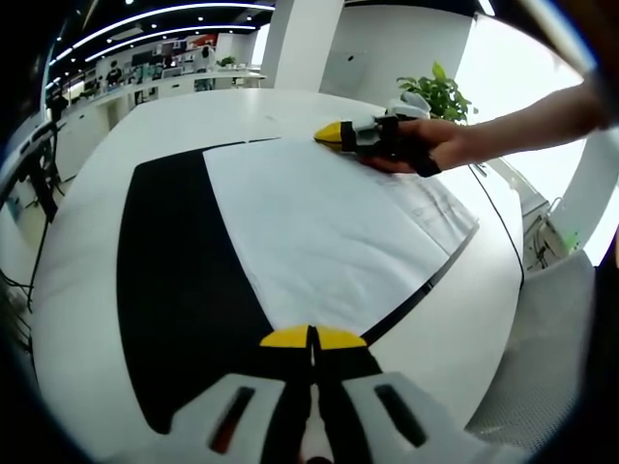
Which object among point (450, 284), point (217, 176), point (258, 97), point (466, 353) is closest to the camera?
point (466, 353)

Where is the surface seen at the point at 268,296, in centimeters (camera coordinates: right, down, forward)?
(-3.0, 4.4, 13.2)

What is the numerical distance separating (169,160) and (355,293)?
0.288 meters

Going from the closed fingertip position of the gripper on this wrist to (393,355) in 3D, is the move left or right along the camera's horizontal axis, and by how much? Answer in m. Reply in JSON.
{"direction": "right", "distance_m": 0.055}

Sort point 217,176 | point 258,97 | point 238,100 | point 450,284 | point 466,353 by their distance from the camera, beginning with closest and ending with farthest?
point 466,353 < point 450,284 < point 217,176 < point 238,100 < point 258,97

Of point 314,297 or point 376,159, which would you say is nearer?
point 314,297

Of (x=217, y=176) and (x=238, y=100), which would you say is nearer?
(x=217, y=176)

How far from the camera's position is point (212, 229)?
16.2cm

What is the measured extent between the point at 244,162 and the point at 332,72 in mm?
3585

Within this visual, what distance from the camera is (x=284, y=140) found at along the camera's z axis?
1.024 ft

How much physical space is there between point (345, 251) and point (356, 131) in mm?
191

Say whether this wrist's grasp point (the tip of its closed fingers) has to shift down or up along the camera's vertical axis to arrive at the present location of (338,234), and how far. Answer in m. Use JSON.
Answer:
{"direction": "up", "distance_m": 0.057}

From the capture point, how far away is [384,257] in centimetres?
17.4

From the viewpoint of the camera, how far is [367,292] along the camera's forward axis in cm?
14.8

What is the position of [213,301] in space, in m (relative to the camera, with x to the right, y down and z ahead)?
(-0.067, 0.047, 0.121)

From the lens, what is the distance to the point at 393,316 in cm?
13.9

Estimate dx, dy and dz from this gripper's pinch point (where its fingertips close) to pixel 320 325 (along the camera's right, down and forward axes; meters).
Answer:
(0.002, 0.003, 0.009)

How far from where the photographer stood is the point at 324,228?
186 millimetres

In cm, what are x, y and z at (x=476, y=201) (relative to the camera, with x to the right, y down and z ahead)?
(40.4, -7.5, 37.7)

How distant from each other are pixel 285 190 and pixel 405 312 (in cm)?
16.8

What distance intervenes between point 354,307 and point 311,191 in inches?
5.28

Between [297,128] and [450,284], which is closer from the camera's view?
[450,284]

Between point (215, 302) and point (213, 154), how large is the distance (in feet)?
0.714

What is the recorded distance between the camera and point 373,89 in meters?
2.307

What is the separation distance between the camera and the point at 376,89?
2.277 meters

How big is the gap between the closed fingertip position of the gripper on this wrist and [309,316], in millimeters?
13

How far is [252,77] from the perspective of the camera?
1742 mm
